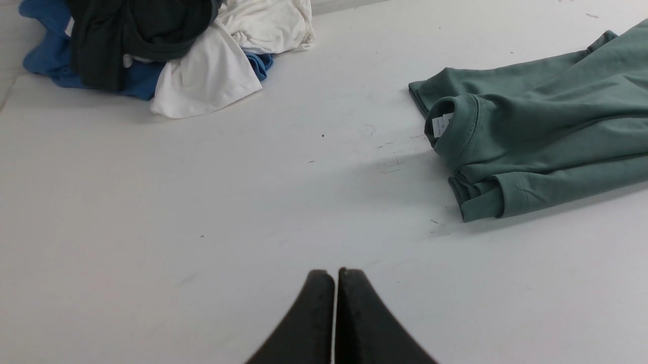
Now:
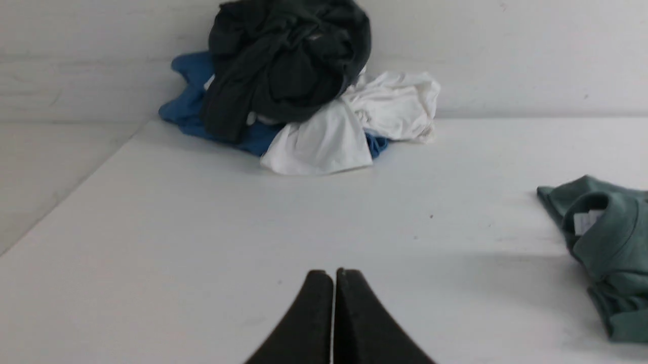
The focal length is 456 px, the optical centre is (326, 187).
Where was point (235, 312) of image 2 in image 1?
[165, 271]
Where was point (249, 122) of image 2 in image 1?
[126, 65]
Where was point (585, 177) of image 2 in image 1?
[445, 69]
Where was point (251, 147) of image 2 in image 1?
[137, 92]
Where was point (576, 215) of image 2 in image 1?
[433, 119]
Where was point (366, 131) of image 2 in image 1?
[248, 52]
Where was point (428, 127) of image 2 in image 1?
[308, 33]
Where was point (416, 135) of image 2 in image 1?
[298, 44]
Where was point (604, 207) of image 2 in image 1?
[453, 111]
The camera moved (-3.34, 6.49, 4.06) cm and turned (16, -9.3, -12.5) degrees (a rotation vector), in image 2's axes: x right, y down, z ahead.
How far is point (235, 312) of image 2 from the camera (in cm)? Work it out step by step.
Same point in image 1: (165, 271)
Lens distortion: small
Corrected for the turn = (165, 271) rotated by (-16, 9.3, 12.5) degrees = (206, 373)
Parallax in y = 373 - 312 = 61 px
Pixels from centre = 373 - 187 = 186 px
Depth = (focal length * move down - pixels from centre * move ahead) / parallax = (456 * 6.49 - 186 * 4.06) / 61 = (2959.44 - 755.16) / 61 = 2204.28 / 61 = 36.1 cm
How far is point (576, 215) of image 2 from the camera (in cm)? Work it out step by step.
Same point in image 1: (433, 119)
Lens distortion: small
Corrected for the turn = (433, 119) rotated by (-16, 9.3, 12.5) degrees = (514, 281)
Parallax in y = 281 - 215 = 66 px
Pixels from centre = 281 - 187 = 94 px
Depth = (focal length * move down - pixels from centre * move ahead) / parallax = (456 * 6.49 - 94 * 4.06) / 66 = (2959.44 - 381.64) / 66 = 2577.8 / 66 = 39.1 cm
